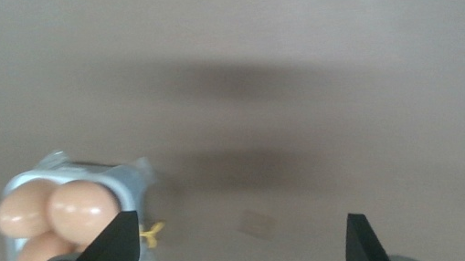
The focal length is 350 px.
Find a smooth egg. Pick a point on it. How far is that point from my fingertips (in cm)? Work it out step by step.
Where the fingertips would meet: at (246, 222), depth ≈ 16.4 cm
Smooth egg: at (21, 214), depth ≈ 26.3 cm
Ahead = object depth - fingertip depth = 26.3 - 16.4 = 9.9 cm
Right of the fingertips ≈ -17.6 cm
Down from the fingertips ≈ 3.2 cm
Straight-line distance = √(ahead² + right² + down²) = √(9.9² + (-17.6)² + 3.2²) = 20.4 cm
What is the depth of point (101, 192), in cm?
27.1
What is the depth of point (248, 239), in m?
0.315
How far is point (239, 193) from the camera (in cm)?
31.0
